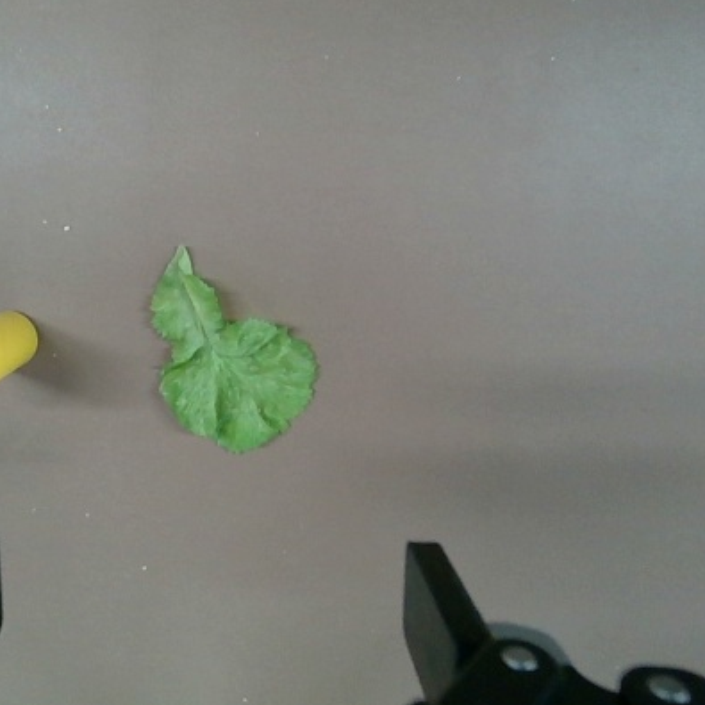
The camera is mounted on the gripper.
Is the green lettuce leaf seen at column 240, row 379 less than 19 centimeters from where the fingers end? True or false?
false
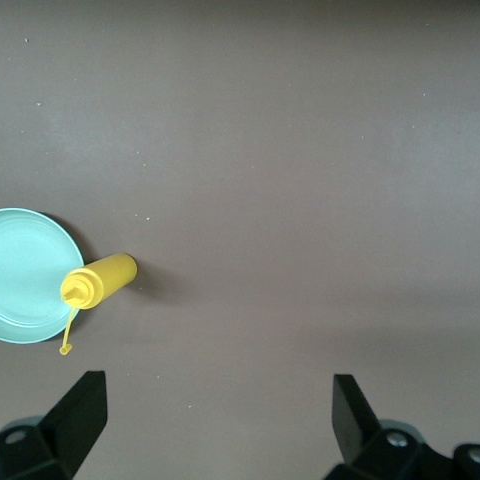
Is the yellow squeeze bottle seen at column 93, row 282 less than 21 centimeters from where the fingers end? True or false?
false
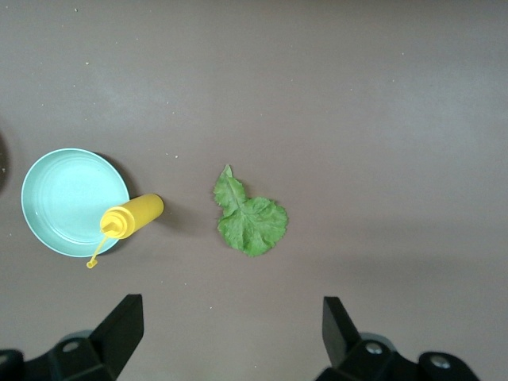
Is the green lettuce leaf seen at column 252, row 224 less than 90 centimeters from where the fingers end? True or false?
true
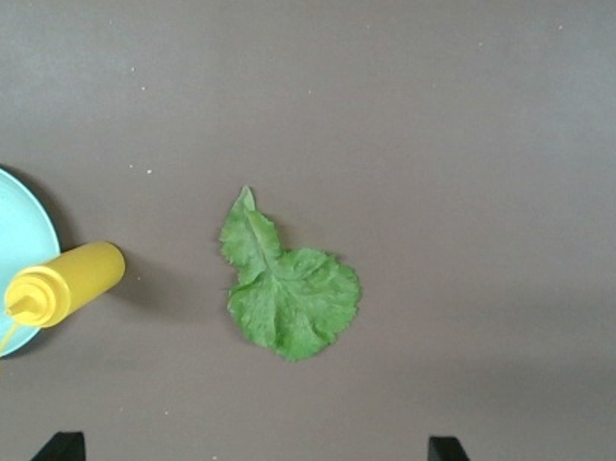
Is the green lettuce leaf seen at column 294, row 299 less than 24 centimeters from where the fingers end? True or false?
false
